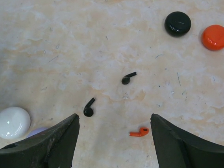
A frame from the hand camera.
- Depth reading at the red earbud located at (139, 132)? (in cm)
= 24.9
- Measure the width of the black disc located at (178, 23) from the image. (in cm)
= 4.8
